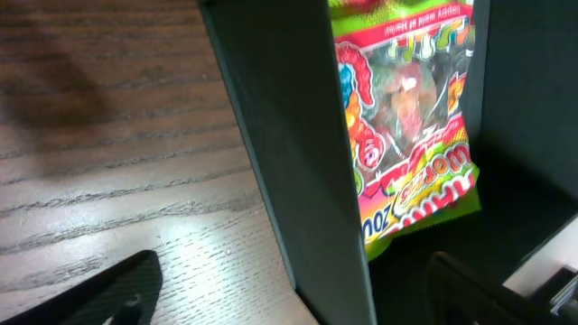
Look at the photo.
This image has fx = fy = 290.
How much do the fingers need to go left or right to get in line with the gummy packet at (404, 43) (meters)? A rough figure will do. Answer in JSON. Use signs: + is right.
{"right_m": 0.06}
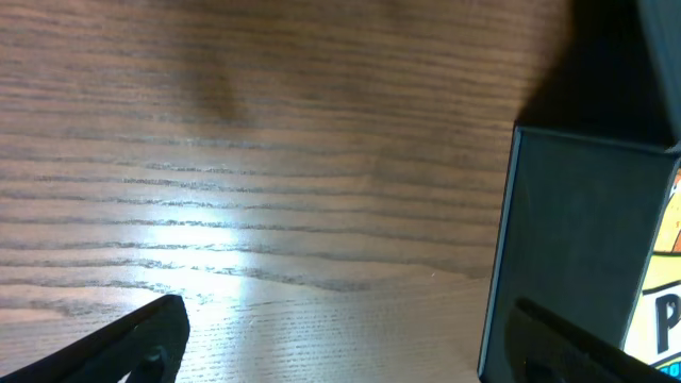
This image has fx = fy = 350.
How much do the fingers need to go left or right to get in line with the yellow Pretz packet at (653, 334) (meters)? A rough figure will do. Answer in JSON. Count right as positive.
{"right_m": 0.13}
